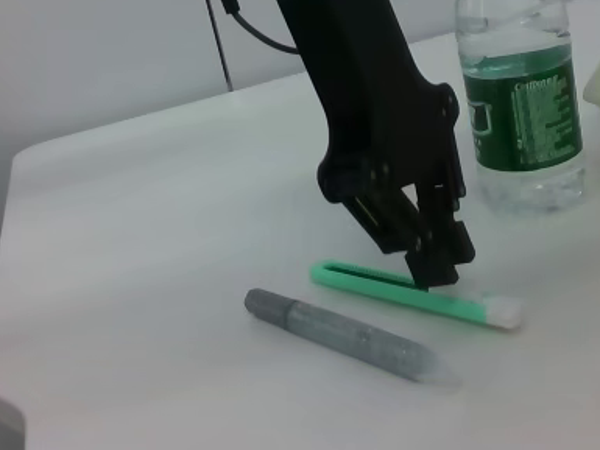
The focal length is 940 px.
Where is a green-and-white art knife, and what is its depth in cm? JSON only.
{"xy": [412, 293], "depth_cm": 44.9}
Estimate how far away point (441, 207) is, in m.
0.413
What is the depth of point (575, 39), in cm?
82.6
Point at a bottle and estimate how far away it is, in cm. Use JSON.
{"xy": [518, 58], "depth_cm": 48.8}
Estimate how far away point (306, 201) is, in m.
0.597
